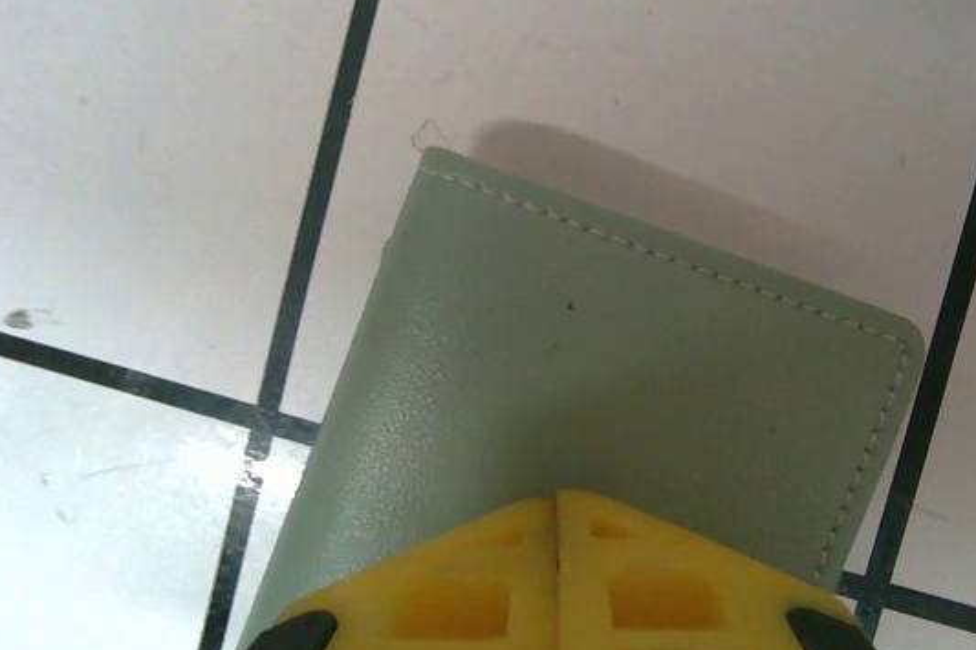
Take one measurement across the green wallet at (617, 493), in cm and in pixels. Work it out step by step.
Physical size ≈ 7.0 cm
Endpoints: (336, 390), (838, 575)
Size in pixels = √((838 − 336)² + (575 − 390)²) = 535 px
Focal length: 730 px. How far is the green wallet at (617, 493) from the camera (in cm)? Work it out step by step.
Distance = focal length × physical size ÷ size in pixels = 730 × 7.0 ÷ 535 = 9.6 cm
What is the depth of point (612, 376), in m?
0.093
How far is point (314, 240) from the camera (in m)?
0.116
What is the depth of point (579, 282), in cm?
9.3
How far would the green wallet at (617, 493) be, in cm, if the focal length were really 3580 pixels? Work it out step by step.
Distance = focal length × physical size ÷ size in pixels = 3580 × 7.0 ÷ 535 = 46.8 cm
